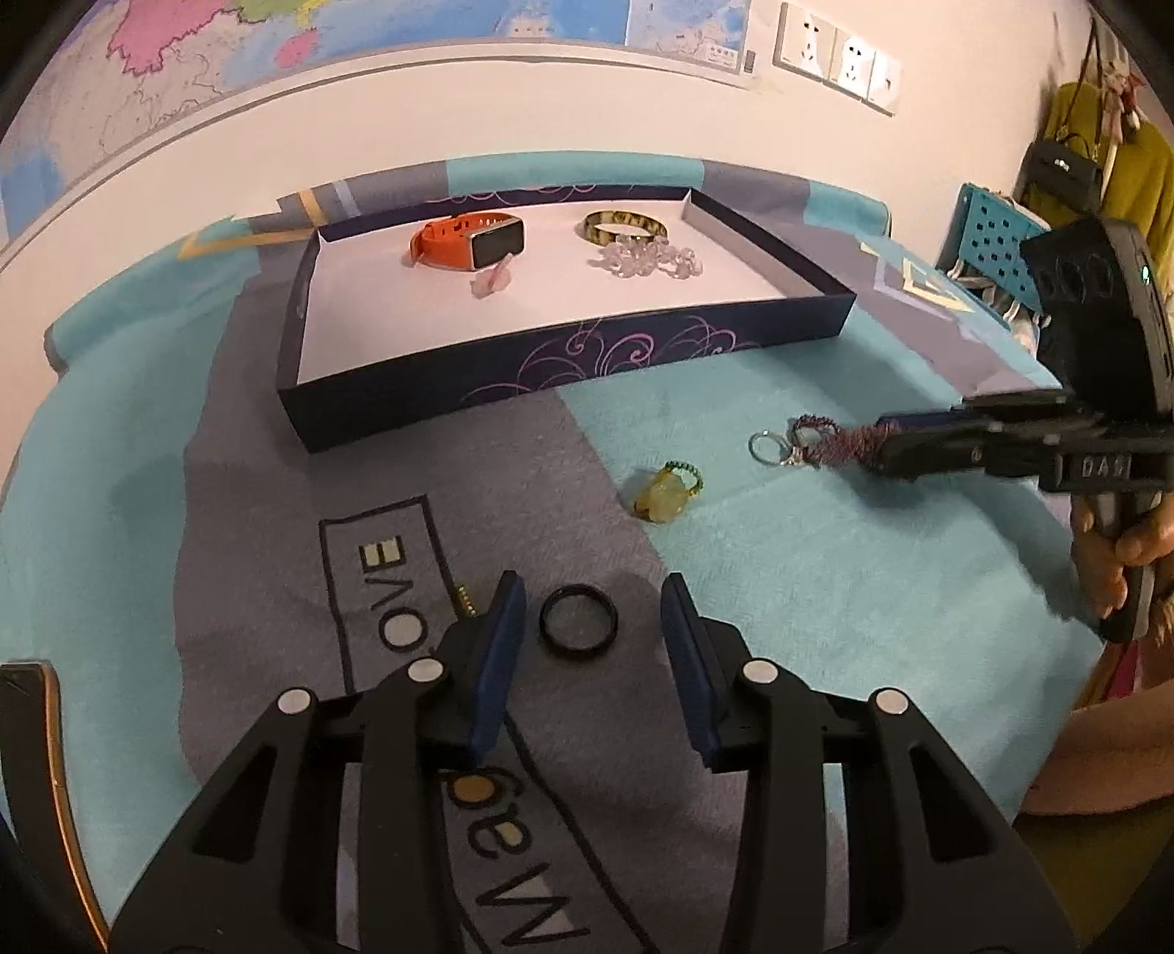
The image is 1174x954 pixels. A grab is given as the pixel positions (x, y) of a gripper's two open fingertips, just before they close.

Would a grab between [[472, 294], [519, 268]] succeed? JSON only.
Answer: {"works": true}

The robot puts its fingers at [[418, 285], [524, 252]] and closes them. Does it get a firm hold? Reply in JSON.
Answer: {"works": false, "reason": "misses"}

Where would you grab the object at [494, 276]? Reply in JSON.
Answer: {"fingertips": [[459, 295], [533, 270]]}

